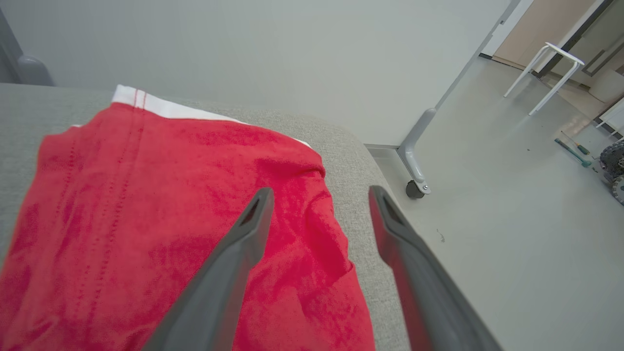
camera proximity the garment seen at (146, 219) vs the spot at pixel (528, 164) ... The garment seen at (146, 219)
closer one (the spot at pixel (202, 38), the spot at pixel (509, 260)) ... The spot at pixel (202, 38)
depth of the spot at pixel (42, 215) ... 10.5cm
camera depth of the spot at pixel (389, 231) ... 8.5cm
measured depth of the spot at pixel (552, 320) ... 75.8cm
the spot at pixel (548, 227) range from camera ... 107.7cm
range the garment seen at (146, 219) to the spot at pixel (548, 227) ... 153.4cm
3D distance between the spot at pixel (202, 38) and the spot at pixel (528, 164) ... 186.9cm
